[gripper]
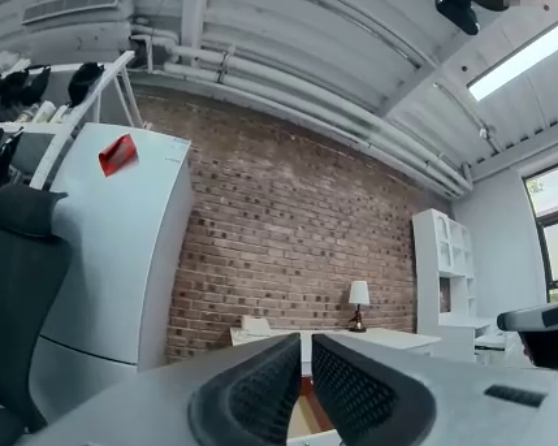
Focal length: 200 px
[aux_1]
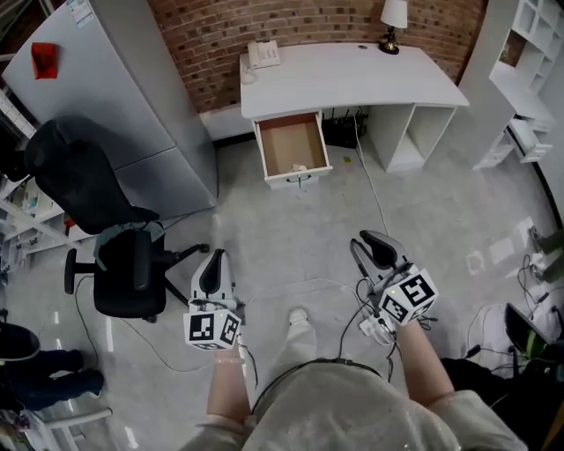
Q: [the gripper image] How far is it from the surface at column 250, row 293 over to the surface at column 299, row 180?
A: About 0.97 metres, straight-line.
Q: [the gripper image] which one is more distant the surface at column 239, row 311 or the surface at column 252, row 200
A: The surface at column 252, row 200 is the farther one.
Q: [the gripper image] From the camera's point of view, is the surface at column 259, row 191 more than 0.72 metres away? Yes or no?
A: yes
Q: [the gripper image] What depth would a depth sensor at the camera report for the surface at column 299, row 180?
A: 1.61 metres from the camera.
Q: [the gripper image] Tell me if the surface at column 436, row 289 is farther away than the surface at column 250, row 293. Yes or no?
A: yes
